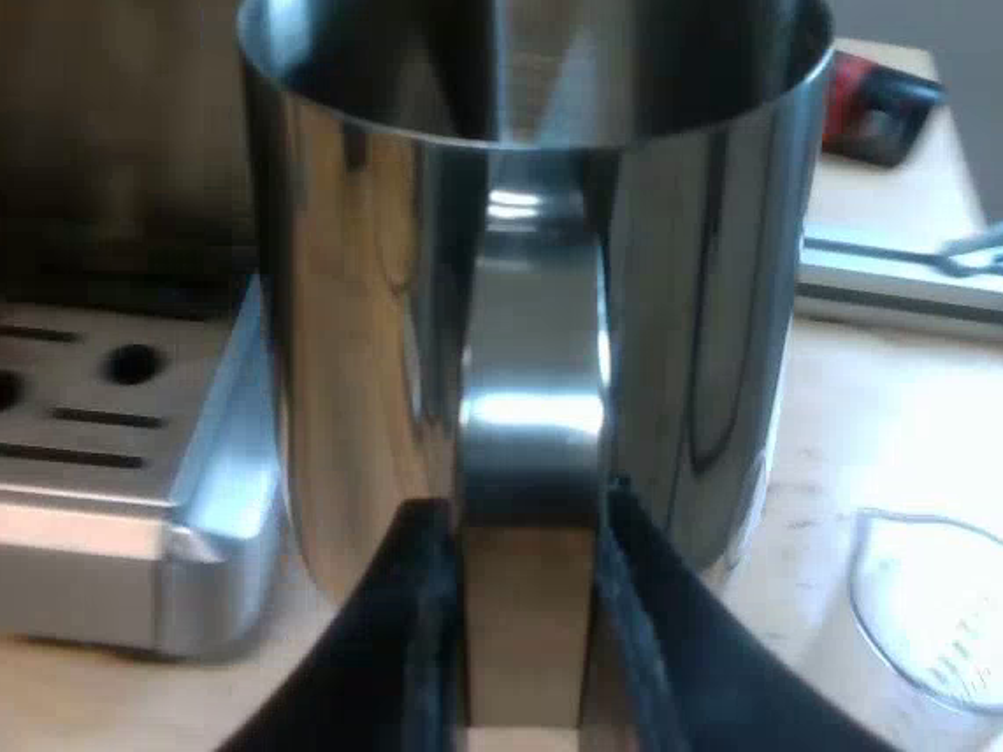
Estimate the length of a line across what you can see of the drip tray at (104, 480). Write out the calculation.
True size ≈ 10.8 cm
Opposite edges: (102, 311), (102, 643)
Size in pixels = 643 - 311 = 332 px
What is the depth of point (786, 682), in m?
0.071
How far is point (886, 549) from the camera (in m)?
0.264
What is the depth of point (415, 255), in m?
0.126
